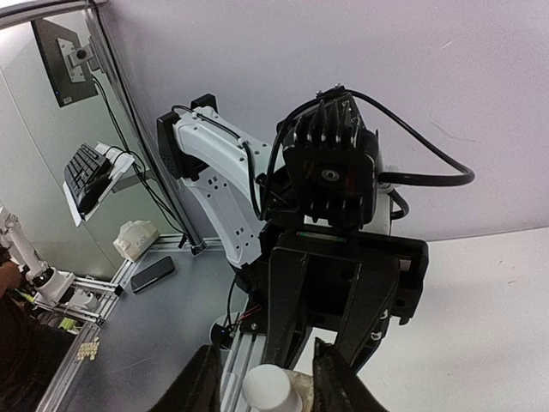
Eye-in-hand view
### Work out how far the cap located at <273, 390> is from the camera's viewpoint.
Looks like 7.9 cm.

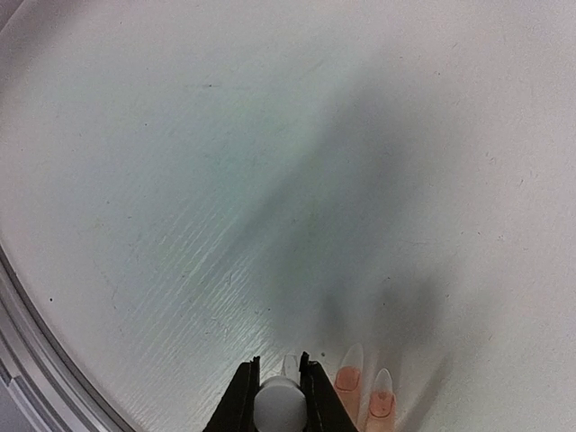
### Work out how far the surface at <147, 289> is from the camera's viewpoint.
Looks like 16.8 cm.

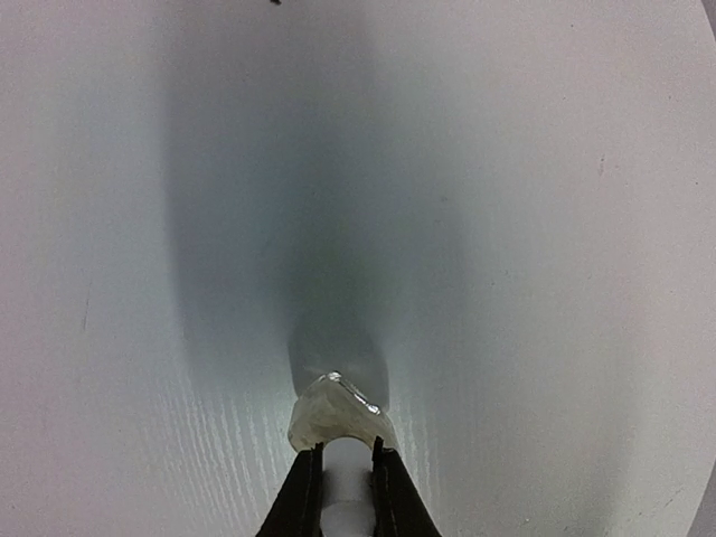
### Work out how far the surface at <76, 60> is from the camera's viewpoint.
Looks like 12.5 cm.

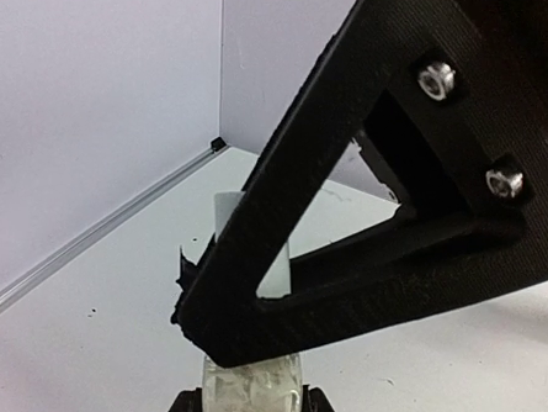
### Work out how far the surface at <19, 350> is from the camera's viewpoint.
Looks like 41.4 cm.

